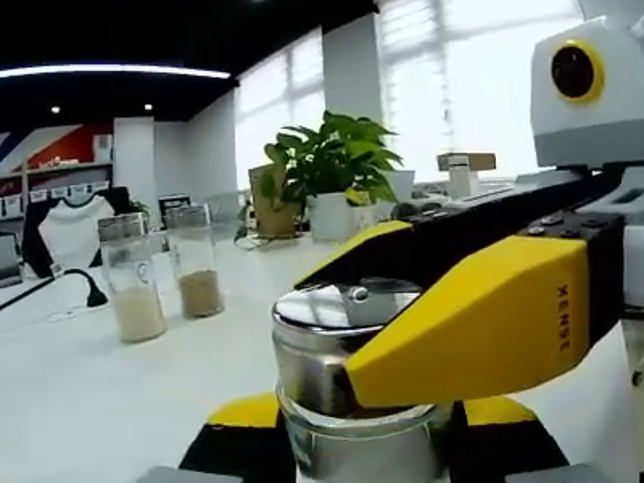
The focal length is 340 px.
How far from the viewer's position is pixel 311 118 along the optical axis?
3.209 m

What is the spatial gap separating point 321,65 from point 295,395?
343.0 centimetres

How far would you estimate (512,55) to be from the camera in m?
1.788

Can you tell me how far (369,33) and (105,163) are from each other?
3919 mm

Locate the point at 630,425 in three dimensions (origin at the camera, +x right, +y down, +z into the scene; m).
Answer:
(0.141, 0.089, 0.090)

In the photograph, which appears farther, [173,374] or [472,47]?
[472,47]

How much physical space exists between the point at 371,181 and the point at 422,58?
1.940 metres

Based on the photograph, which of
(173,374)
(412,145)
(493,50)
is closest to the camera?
(173,374)

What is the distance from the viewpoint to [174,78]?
4.154m

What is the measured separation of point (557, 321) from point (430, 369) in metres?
0.029

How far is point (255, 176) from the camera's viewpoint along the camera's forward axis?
115.0cm

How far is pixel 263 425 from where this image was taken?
0.084m

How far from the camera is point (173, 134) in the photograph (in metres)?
4.985

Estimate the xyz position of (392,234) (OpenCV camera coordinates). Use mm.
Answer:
(24, -3, 114)

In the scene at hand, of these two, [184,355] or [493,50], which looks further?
[493,50]

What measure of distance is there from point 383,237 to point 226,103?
15.955 feet

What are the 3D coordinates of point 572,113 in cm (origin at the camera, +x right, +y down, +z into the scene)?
(9.4, -5.1, 9.6)

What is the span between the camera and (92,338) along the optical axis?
301 mm

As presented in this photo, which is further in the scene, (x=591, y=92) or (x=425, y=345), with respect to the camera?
(x=591, y=92)

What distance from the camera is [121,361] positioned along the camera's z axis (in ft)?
0.816

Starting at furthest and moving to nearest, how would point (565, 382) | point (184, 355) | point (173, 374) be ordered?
point (184, 355)
point (173, 374)
point (565, 382)

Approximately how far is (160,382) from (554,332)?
0.812 feet

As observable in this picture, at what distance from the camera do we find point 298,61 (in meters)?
3.242
